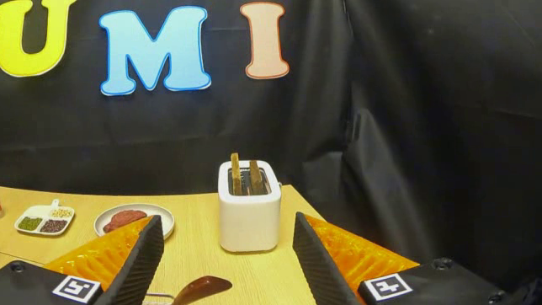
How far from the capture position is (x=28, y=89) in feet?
1.938

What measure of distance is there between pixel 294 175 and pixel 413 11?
2.664 feet

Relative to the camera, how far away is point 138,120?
0.798 m

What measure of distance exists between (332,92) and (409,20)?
42.7 centimetres

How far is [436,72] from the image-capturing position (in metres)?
0.629

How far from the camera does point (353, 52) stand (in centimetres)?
93.0

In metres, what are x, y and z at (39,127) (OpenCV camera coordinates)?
(-0.758, -0.053, 0.649)

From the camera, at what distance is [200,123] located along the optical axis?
888mm

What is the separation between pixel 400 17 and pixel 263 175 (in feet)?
2.244

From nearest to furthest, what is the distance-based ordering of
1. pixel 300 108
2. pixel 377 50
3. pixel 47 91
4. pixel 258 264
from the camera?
pixel 258 264 < pixel 47 91 < pixel 377 50 < pixel 300 108

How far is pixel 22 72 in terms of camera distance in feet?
1.819

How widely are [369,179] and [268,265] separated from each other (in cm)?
53.4

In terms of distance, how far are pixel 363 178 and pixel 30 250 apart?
39.52 inches

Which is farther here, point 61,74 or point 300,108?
point 300,108

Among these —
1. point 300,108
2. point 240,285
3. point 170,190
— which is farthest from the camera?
point 300,108

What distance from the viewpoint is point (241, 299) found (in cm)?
40.6

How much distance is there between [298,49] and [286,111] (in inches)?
10.73

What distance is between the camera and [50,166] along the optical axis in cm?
70.6

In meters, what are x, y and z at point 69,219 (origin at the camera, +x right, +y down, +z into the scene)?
(-0.507, 0.232, 0.546)

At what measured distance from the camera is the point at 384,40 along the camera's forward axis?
2.541ft

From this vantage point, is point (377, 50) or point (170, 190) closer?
point (377, 50)

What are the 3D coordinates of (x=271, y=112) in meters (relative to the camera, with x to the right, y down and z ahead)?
(0.003, -0.165, 0.983)
